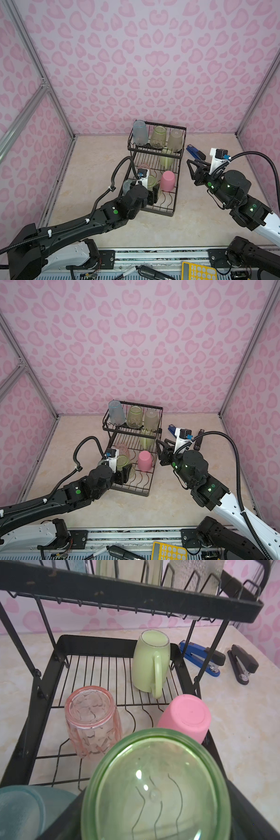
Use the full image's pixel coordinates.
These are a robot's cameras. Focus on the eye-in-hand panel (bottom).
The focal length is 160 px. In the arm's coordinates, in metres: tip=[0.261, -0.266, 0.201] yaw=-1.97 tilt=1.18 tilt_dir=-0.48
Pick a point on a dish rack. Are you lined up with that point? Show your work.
Dish rack: pixel (135, 596)
Where the gripper would land, going straight down: (131, 823)
Error right in the image ≈ -0.030 m (measured parallel to the ground, though from here the point appears right of the landing spot)
Error up in the image ≈ 0.122 m
Image right, in the arm's axes = (cos(yaw), sin(yaw)) = (cos(-1.97), sin(-1.97)) = (-0.389, -0.921)
Image up, in the arm's axes = (-sin(yaw), cos(yaw)) = (0.921, -0.389)
Move = error right · image right + error up · image up = -0.030 · (-0.389, -0.921) + 0.122 · (0.921, -0.389) = (0.124, -0.020) m
Target = tip + move = (0.261, -0.266) + (0.124, -0.020) = (0.385, -0.286) m
Length of the move = √(0.124² + (-0.020)²) = 0.126 m
Lined up (within 0.02 m)? 0.126 ≥ 0.02, so no
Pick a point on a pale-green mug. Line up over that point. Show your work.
Pale-green mug: pixel (150, 664)
Where the gripper would land, going straight down: (131, 823)
Error right in the image ≈ 0.004 m
Error up in the image ≈ 0.222 m
Image right, in the arm's axes = (cos(yaw), sin(yaw)) = (cos(-1.97), sin(-1.97)) = (-0.389, -0.921)
Image up, in the arm's axes = (-sin(yaw), cos(yaw)) = (0.921, -0.389)
Move = error right · image right + error up · image up = 0.004 · (-0.389, -0.921) + 0.222 · (0.921, -0.389) = (0.203, -0.090) m
Target = tip + move = (0.261, -0.266) + (0.203, -0.090) = (0.464, -0.356) m
Length of the move = √(0.203² + (-0.090)²) = 0.222 m
Lined up already (within 0.02 m)? 0.222 ≥ 0.02, so no
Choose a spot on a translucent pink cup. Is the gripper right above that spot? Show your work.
Translucent pink cup: pixel (91, 720)
Where the gripper would land, going straight down: (131, 823)
Error right in the image ≈ -0.069 m
Error up in the image ≈ 0.089 m
Image right, in the arm's axes = (cos(yaw), sin(yaw)) = (cos(-1.97), sin(-1.97)) = (-0.389, -0.921)
Image up, in the arm's axes = (-sin(yaw), cos(yaw)) = (0.921, -0.389)
Move = error right · image right + error up · image up = -0.069 · (-0.389, -0.921) + 0.089 · (0.921, -0.389) = (0.109, 0.029) m
Target = tip + move = (0.261, -0.266) + (0.109, 0.029) = (0.370, -0.237) m
Length of the move = √(0.109² + 0.029²) = 0.113 m
Lined up (within 0.02 m)? 0.113 ≥ 0.02, so no
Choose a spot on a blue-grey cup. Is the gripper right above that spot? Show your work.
Blue-grey cup: pixel (2, 812)
Where the gripper would land, going straight down: (131, 823)
Error right in the image ≈ -0.106 m
Error up in the image ≈ -0.006 m (measured parallel to the ground, though from here the point appears above the landing spot)
Image right, in the arm's axes = (cos(yaw), sin(yaw)) = (cos(-1.97), sin(-1.97)) = (-0.389, -0.921)
Image up, in the arm's axes = (-sin(yaw), cos(yaw)) = (0.921, -0.389)
Move = error right · image right + error up · image up = -0.106 · (-0.389, -0.921) + (-0.006) · (0.921, -0.389) = (0.036, 0.100) m
Target = tip + move = (0.261, -0.266) + (0.036, 0.100) = (0.297, -0.166) m
Length of the move = √(0.036² + 0.100²) = 0.106 m
Lined up (within 0.02 m)? 0.106 ≥ 0.02, so no
